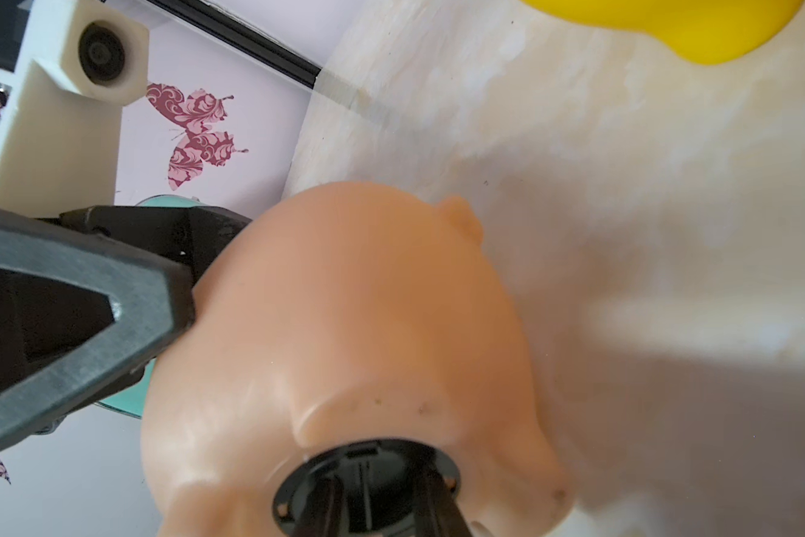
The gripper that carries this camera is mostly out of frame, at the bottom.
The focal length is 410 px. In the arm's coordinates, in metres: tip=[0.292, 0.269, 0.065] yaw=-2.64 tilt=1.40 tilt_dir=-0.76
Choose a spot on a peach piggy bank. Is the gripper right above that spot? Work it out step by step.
Peach piggy bank: pixel (354, 336)
Spot straight below the gripper: (380, 499)
Error right in the image ~ 0.028 m (measured in the arm's xy plane; from this camera angle, the point appears left of the landing spot)
Error up in the image ~ 0.019 m
Image right, in the arm's axes = (cos(yaw), sin(yaw)) = (cos(-2.64), sin(-2.64)) = (-0.877, -0.481)
Image up, in the arm's axes = (-sin(yaw), cos(yaw)) = (0.481, -0.877)
Move = error right * image right + error up * image up = 0.028 * (-0.877, -0.481) + 0.019 * (0.481, -0.877) = (-0.015, -0.030) m
Target = tip + move = (0.292, 0.269) + (-0.015, -0.030) = (0.277, 0.239) m
Distance to move = sqrt((-0.015)**2 + (-0.030)**2) = 0.034 m
Lined up (within 0.02 m)? 0.034 >= 0.02, so no
